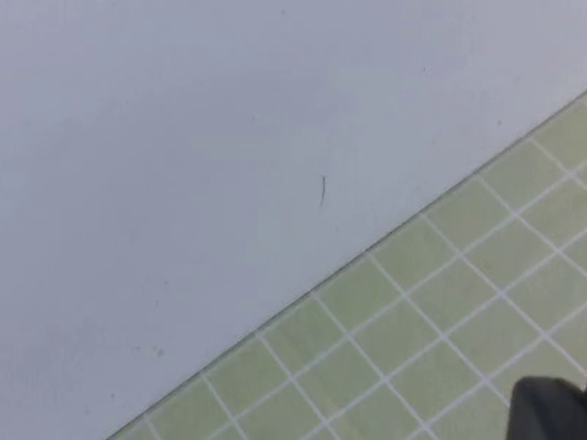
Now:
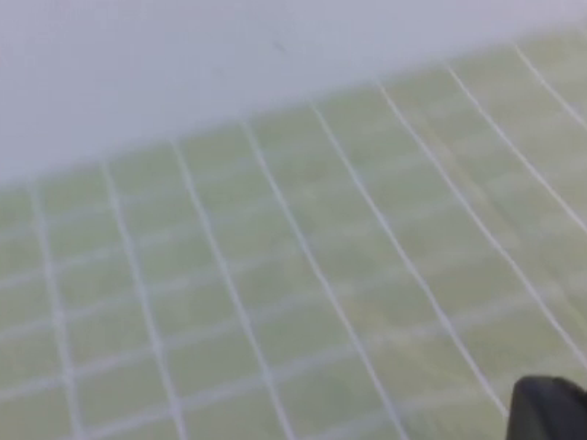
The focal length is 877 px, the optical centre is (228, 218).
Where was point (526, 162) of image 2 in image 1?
[410, 398]
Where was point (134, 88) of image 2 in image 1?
[36, 432]
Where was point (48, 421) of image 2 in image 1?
out of view
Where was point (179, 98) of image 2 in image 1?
[81, 417]
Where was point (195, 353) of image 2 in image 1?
out of view
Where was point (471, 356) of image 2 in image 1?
out of view
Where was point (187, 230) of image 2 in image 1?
out of view
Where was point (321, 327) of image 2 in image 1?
out of view
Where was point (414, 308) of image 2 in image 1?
out of view
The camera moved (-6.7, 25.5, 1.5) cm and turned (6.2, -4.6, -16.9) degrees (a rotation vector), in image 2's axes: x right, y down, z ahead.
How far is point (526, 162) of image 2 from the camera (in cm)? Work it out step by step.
Same point in image 1: (410, 398)
Lens distortion: small
Corrected for the turn = (410, 398) rotated by (-6.2, 4.6, 16.9) degrees = (413, 561)
Disparity in y = 561 - 162 = 399 px
Pixels from centre = 561 - 218 = 343 px
Depth = (focal length * move down - pixels from centre * move ahead) / disparity = (877 * 25.5 - 343 * 1.5) / 399 = (22363.5 - 514.5) / 399 = 21849 / 399 = 54.8 cm
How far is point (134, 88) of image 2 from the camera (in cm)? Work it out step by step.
Same point in image 1: (36, 432)
Lens distortion: small
Corrected for the turn = (36, 432) rotated by (-6.2, 4.6, 16.9) degrees = (35, 473)
Disparity in y = 473 - 88 = 385 px
Pixels from centre = 473 - 218 = 255 px
Depth = (focal length * move down - pixels from centre * move ahead) / disparity = (877 * 25.5 - 255 * 1.5) / 385 = (22363.5 - 382.5) / 385 = 21981 / 385 = 57.1 cm
